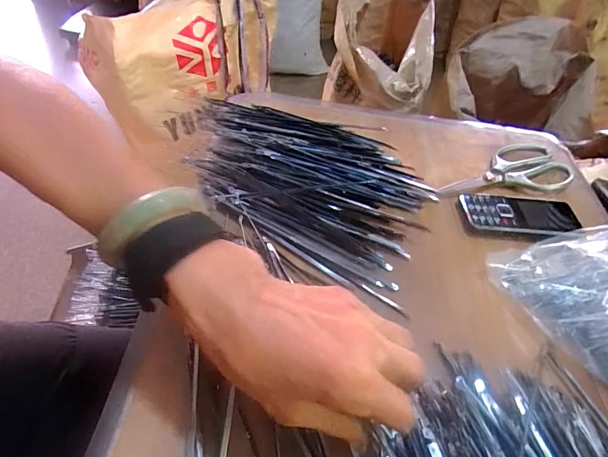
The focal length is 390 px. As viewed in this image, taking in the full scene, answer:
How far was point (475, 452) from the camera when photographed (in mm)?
255

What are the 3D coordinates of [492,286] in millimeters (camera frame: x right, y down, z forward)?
(181, 56, 381)

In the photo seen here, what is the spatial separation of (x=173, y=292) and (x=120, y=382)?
0.412 feet

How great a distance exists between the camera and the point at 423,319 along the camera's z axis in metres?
0.346

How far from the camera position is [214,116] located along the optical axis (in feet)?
1.558

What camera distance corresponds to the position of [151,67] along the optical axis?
28.40 inches

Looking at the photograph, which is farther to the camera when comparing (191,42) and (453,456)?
(191,42)

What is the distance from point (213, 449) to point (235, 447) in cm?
1.5

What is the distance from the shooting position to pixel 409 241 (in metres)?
0.405

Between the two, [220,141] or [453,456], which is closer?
[453,456]

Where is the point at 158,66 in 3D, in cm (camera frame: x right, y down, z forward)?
(-27.9, -31.1, 72.7)

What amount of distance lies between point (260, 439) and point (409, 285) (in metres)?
0.190

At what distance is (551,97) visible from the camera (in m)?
0.919

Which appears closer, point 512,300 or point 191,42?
point 512,300

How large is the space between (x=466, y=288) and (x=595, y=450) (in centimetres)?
15.4

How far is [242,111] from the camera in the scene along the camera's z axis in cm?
48.9

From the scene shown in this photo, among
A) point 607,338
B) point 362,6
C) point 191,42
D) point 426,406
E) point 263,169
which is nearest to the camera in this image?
point 426,406

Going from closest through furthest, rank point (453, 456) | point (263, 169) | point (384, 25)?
1. point (453, 456)
2. point (263, 169)
3. point (384, 25)

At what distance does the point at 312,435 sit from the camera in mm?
268

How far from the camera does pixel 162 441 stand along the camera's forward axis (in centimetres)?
25.8

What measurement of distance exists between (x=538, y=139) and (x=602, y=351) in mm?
323

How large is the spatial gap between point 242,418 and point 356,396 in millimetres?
118

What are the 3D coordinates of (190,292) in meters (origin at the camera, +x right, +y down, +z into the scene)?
(-0.060, 0.034, 0.202)
